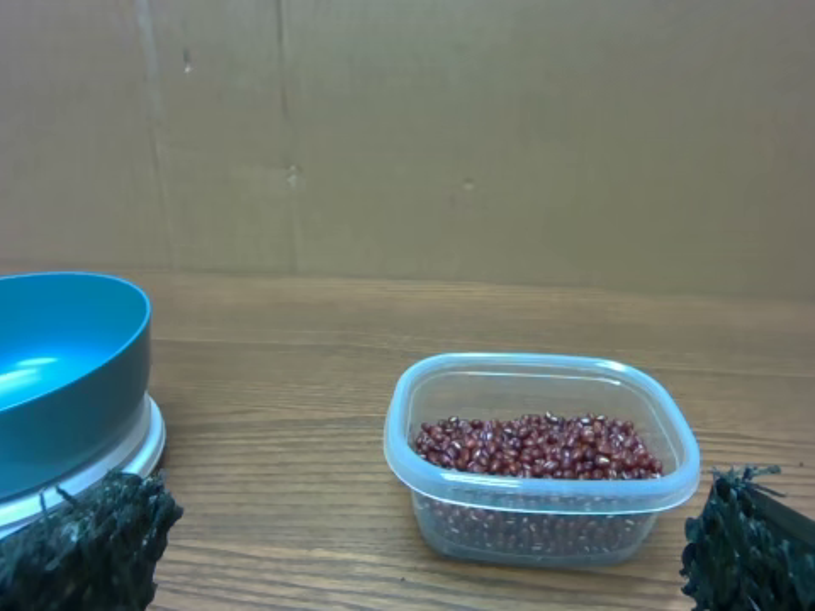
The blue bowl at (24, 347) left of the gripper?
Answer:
yes
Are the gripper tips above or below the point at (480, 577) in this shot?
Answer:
above
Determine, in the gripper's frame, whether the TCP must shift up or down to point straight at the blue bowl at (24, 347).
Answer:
down
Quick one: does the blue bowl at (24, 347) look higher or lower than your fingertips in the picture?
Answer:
higher
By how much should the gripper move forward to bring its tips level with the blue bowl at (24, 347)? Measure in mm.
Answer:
247
